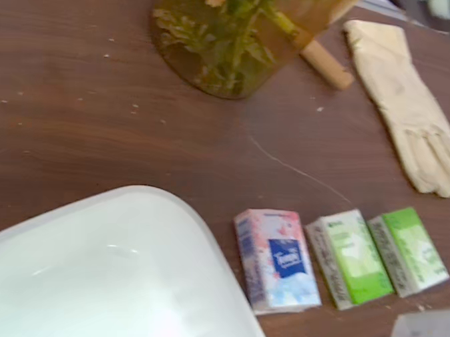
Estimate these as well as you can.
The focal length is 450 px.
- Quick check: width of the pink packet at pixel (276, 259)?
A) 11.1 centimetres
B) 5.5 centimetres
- B
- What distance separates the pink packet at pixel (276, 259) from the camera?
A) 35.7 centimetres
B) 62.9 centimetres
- A
